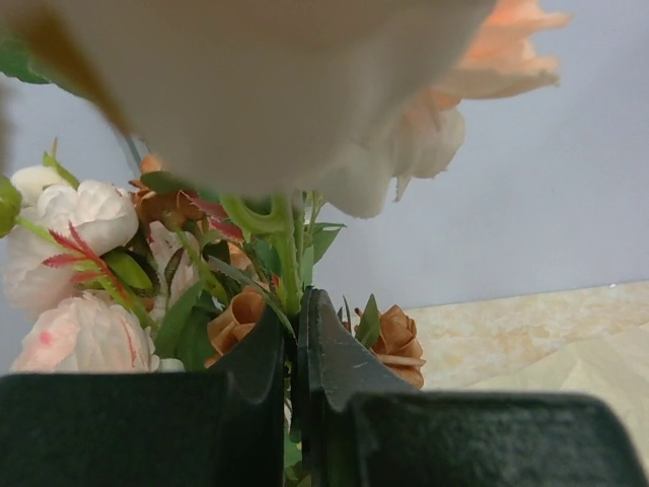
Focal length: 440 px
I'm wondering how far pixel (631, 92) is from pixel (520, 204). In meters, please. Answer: 0.185 meters.
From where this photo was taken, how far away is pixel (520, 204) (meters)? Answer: 0.646 meters.
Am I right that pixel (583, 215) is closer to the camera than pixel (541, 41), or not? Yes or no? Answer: No.
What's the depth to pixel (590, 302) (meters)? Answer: 0.696 meters.
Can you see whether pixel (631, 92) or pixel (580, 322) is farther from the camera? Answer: Pixel (580, 322).
